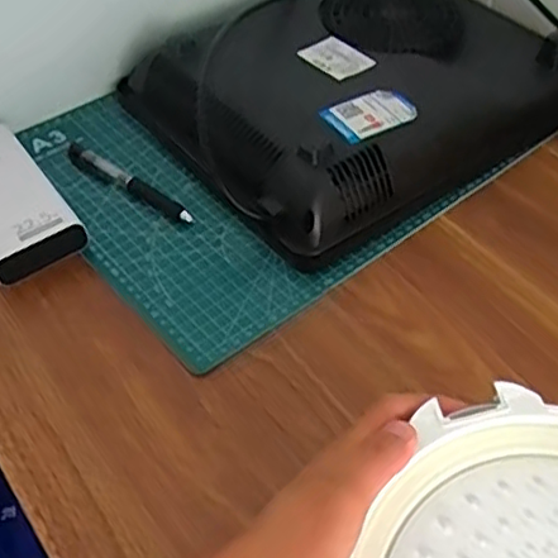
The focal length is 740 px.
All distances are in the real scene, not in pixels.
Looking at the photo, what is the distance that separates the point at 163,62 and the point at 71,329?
25.3cm

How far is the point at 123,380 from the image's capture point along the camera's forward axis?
459 millimetres

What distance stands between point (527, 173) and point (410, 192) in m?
0.109

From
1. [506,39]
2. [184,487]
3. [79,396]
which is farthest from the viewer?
[506,39]

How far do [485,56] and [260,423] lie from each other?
382mm

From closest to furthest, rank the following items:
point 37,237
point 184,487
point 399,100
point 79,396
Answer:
point 184,487
point 79,396
point 37,237
point 399,100

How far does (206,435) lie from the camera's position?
0.432 m

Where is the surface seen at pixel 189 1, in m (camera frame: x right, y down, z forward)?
(-0.080, -0.248, 0.665)

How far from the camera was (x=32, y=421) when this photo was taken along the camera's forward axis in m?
0.448

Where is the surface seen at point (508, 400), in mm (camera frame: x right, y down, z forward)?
(113, 60, 364)

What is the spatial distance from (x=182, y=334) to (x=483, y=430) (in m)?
0.209

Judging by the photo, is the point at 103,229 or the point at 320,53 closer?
the point at 103,229

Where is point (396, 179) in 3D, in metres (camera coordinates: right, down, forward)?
(0.086, -0.073, 0.541)

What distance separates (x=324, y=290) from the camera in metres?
0.510

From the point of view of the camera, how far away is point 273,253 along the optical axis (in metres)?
0.528

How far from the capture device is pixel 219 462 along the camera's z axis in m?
0.422

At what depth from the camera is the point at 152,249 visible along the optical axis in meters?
0.538

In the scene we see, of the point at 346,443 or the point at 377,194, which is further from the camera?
the point at 377,194

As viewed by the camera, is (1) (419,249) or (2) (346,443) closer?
(2) (346,443)

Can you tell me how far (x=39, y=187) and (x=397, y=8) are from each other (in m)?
0.358

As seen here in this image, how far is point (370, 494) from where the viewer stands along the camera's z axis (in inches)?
12.92

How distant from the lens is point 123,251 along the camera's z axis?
1.761 ft

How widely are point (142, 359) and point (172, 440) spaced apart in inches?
2.50
